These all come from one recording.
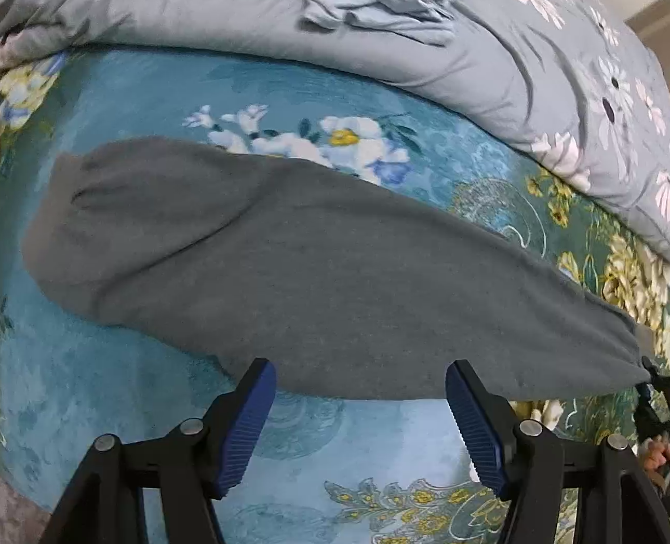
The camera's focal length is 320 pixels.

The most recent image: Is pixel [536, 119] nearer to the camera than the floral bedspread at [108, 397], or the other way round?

floral bedspread at [108, 397]

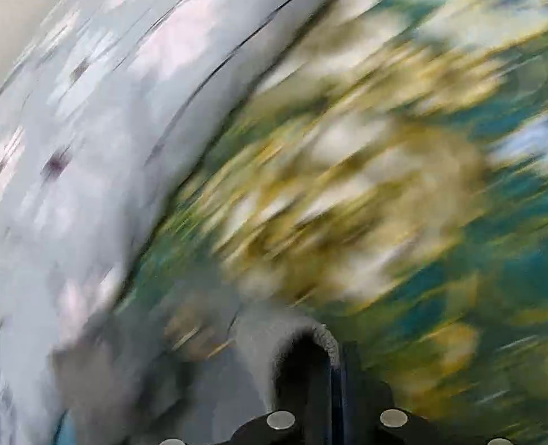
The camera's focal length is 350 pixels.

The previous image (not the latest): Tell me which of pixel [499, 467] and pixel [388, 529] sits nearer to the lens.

pixel [499, 467]

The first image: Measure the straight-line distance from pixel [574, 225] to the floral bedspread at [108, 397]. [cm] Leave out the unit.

59.6

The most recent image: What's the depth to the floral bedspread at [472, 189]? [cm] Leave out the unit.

23.7

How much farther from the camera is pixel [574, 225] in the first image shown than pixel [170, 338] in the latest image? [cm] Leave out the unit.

5.2

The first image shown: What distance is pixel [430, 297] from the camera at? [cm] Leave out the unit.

30.0

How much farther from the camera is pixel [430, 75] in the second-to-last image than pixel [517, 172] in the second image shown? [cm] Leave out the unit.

8.2

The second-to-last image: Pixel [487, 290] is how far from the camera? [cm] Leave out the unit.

31.3

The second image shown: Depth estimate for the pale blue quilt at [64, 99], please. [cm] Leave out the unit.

47.1

